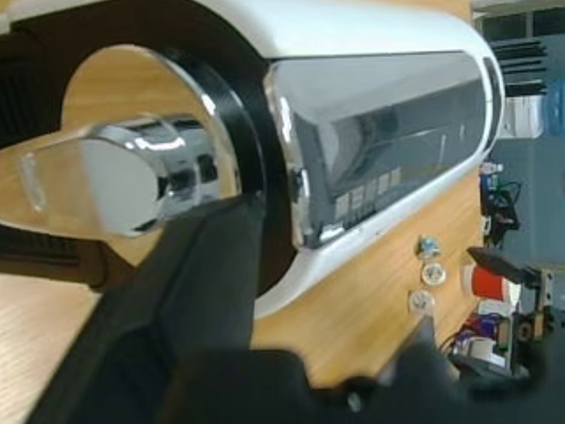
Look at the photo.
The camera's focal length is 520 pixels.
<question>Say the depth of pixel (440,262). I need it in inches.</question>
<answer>31.9 in.</answer>
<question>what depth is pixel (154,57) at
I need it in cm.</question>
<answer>15.7 cm.</answer>
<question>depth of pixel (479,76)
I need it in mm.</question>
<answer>237 mm.</answer>
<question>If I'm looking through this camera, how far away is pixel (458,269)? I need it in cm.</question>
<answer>91.4 cm.</answer>
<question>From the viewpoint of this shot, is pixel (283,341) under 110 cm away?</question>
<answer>Yes.</answer>
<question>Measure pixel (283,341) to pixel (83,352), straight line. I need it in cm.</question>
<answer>42.1 cm.</answer>
